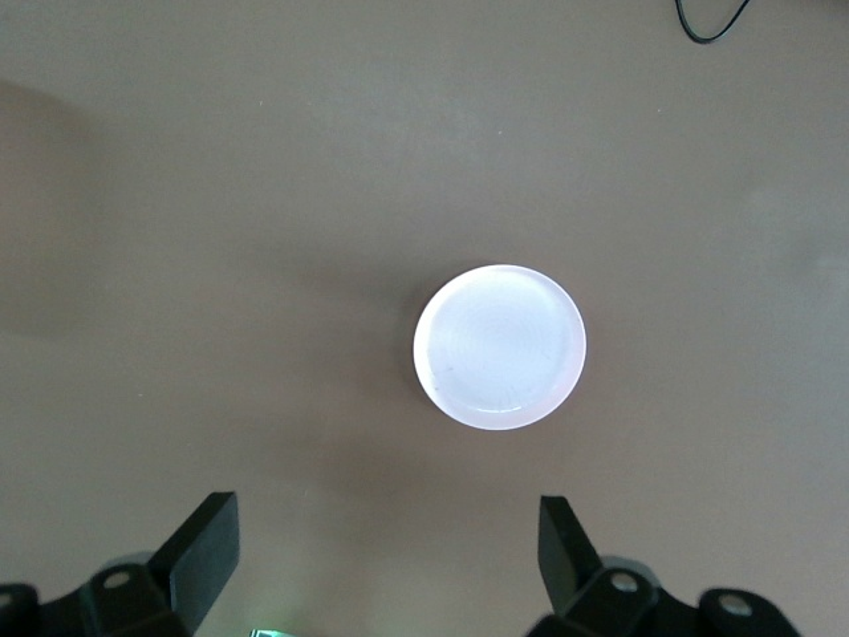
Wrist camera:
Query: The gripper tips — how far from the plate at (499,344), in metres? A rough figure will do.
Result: approximately 0.41m
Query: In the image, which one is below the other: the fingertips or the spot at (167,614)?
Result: the spot at (167,614)
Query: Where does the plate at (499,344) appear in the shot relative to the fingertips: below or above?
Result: above
